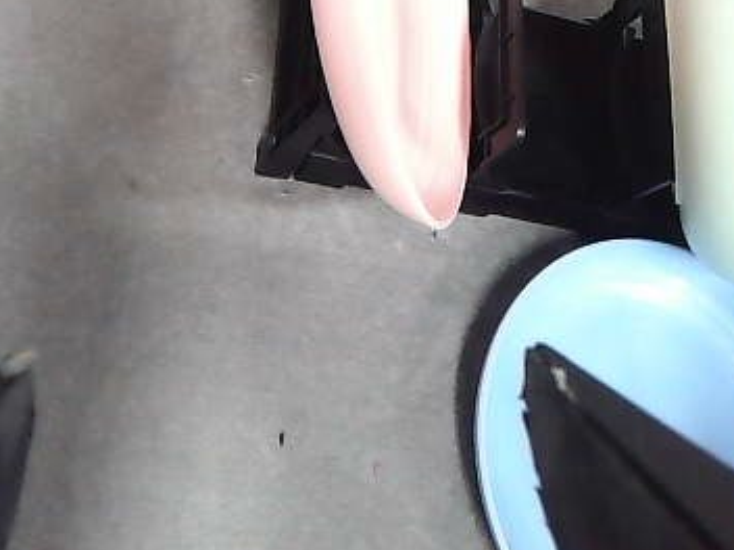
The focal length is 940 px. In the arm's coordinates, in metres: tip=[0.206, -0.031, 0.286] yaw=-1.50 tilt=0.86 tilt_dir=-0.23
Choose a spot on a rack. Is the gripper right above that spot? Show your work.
Rack: at (557, 111)
Going straight down, the gripper lands at: (51, 533)
Offset right in the picture ≈ 0.233 m
Offset up in the picture ≈ 0.202 m
Picture right, in the arm's axes = (cos(yaw), sin(yaw)) = (cos(-1.50), sin(-1.50)) = (0.071, -0.997)
Picture up, in the arm's axes = (-sin(yaw), cos(yaw)) = (0.997, 0.071)
Move = offset right × picture right + offset up × picture up = 0.233 × (0.071, -0.997) + 0.202 × (0.997, 0.071) = (0.218, -0.218) m
Target = tip + move = (0.206, -0.031) + (0.218, -0.218) = (0.424, -0.249) m
Length of the move = √(0.218² + (-0.218)²) = 0.308 m
Lined up (within 0.02 m)? 0.308 ≥ 0.02, so no
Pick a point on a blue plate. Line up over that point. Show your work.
Blue plate: at (682, 380)
Going straight down, the gripper lands at: (51, 533)
Offset right in the picture ≈ 0.284 m
Offset up in the picture ≈ 0.070 m
Picture right, in the arm's axes = (cos(yaw), sin(yaw)) = (cos(-1.50), sin(-1.50)) = (0.071, -0.997)
Picture up, in the arm's axes = (-sin(yaw), cos(yaw)) = (0.997, 0.071)
Move = offset right × picture right + offset up × picture up = 0.284 × (0.071, -0.997) + 0.070 × (0.997, 0.071) = (0.090, -0.278) m
Target = tip + move = (0.206, -0.031) + (0.090, -0.278) = (0.296, -0.309) m
Length of the move = √(0.090² + (-0.278)²) = 0.292 m
Lined up before moving (within 0.02 m)? 0.292 ≥ 0.02, so no
